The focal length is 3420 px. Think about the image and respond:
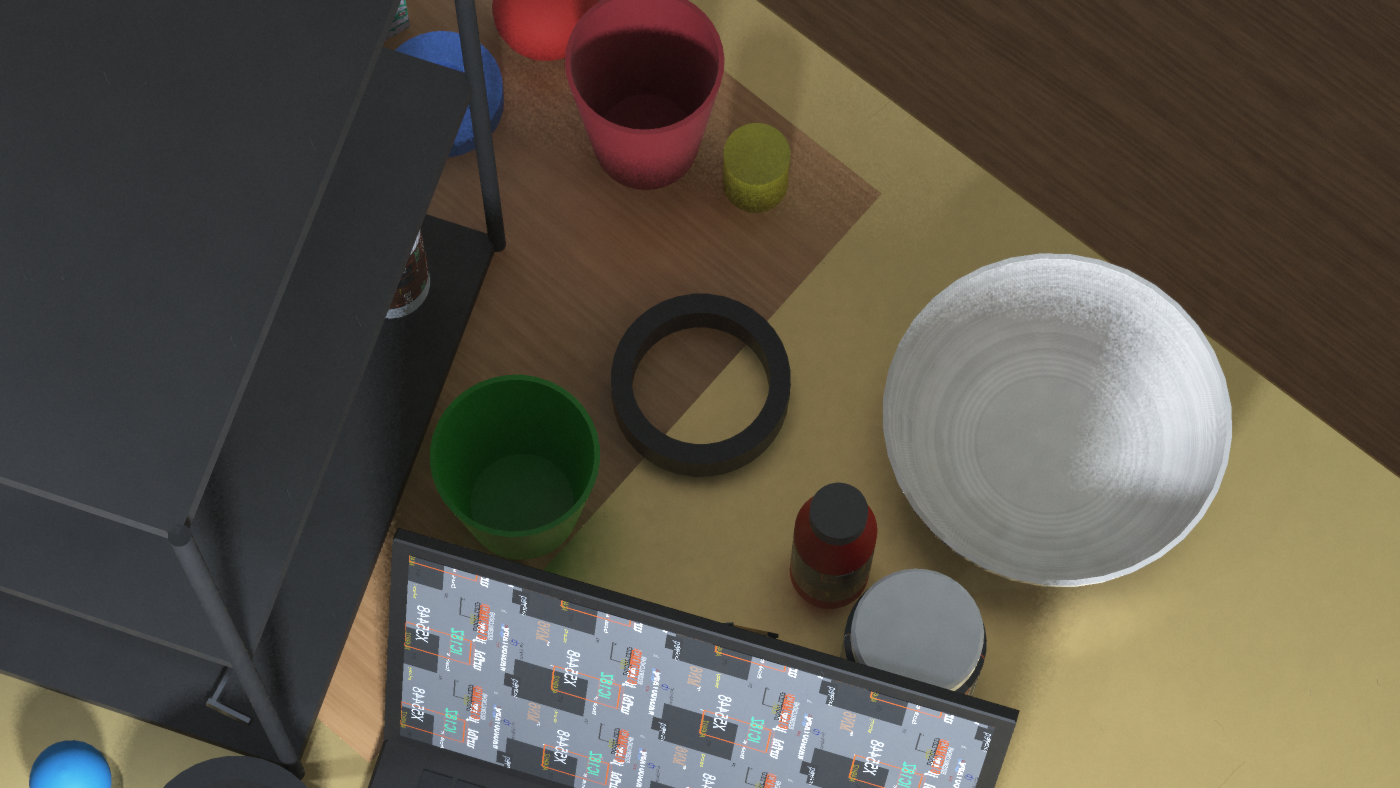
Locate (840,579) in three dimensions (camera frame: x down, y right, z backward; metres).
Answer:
(0.098, 0.074, -1.798)

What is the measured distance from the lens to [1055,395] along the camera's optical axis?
74.42 inches

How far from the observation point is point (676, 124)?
5.986 ft

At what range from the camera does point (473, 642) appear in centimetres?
171.6

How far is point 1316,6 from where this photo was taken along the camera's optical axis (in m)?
2.992

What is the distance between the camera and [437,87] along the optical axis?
169.8 centimetres

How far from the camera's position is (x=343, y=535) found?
1853 millimetres

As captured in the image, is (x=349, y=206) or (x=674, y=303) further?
(x=674, y=303)

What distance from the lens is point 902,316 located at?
190.9 centimetres

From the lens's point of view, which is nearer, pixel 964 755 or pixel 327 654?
pixel 964 755

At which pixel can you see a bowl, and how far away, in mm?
[1057,420], 1886 mm

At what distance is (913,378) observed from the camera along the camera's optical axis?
1.867 m

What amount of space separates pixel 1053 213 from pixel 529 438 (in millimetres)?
1154

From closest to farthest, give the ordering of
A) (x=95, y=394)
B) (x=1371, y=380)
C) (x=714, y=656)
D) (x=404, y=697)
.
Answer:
(x=95, y=394) < (x=714, y=656) < (x=404, y=697) < (x=1371, y=380)

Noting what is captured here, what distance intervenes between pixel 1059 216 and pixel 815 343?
3.478 ft

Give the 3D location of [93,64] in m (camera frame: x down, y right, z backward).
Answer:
(-0.141, -0.259, -1.460)

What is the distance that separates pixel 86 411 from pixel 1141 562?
635mm

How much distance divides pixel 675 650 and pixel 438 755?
0.671 ft
